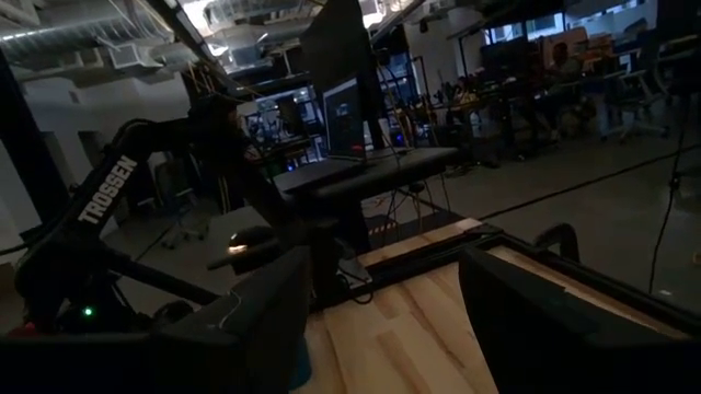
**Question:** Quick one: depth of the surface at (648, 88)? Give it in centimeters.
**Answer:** 370.6

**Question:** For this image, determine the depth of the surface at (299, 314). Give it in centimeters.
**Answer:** 9.1

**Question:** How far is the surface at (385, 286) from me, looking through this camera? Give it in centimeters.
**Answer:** 67.7

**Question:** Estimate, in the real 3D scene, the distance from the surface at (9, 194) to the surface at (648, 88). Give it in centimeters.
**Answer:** 740.7

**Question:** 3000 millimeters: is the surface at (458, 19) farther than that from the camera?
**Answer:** yes

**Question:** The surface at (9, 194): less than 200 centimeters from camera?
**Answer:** no

